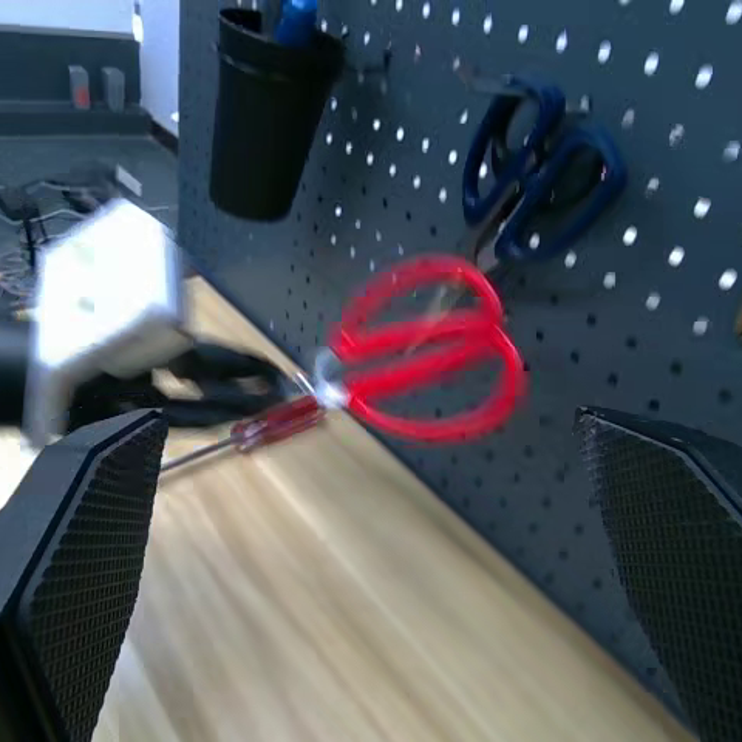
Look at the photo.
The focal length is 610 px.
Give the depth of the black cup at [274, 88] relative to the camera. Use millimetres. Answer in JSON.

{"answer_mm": 336}

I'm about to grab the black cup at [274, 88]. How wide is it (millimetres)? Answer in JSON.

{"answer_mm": 63}

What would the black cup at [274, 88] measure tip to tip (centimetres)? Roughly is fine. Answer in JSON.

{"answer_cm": 10}

